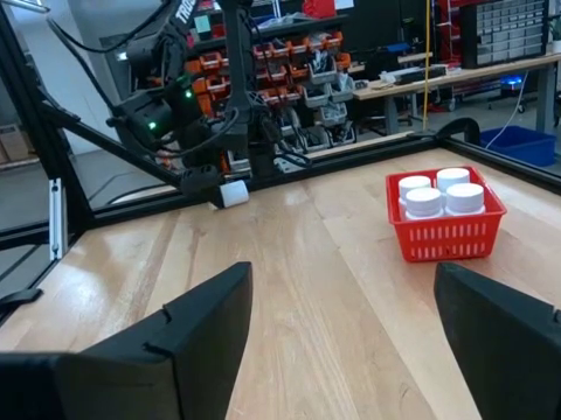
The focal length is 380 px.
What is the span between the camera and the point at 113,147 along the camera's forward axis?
2.282 ft

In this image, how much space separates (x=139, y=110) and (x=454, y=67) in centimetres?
256.7

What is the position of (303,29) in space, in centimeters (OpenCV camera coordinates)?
(13.4, -103.3, 214.9)

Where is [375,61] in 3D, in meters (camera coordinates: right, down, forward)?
(0.871, -1.356, 3.375)

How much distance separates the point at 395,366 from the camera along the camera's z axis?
28.4 cm

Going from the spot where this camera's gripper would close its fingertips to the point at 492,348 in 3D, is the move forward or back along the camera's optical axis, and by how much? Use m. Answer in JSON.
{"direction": "back", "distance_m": 0.033}

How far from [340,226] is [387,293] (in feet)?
0.562

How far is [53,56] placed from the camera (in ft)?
16.027

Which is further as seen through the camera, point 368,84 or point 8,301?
point 368,84

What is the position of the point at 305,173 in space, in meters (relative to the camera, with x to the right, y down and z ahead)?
(0.052, -0.073, 0.751)

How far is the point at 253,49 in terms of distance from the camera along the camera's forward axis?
2.304ft

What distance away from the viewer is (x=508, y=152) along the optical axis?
8.154 ft

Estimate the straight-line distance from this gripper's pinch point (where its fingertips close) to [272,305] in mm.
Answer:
296

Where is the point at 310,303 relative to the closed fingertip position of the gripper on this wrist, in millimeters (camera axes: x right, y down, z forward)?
(13, 76, 272)

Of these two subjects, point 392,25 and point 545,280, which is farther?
point 392,25

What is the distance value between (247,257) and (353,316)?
0.195 meters

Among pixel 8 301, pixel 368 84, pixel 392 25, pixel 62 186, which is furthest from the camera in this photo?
pixel 392 25

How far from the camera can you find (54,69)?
16.161 ft

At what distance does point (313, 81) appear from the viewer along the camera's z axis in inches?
85.43

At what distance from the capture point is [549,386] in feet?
0.194

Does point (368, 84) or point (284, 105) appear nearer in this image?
point (284, 105)

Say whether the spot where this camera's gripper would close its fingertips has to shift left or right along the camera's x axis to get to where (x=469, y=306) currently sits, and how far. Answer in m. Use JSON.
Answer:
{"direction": "right", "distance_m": 0.026}

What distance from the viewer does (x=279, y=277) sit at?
43.9 cm

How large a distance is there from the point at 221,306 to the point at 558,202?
0.525 meters

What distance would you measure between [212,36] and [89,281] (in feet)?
7.119

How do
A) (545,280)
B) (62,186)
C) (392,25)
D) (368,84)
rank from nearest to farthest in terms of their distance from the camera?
(545,280) < (62,186) < (368,84) < (392,25)

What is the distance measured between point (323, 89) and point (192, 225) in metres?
1.781
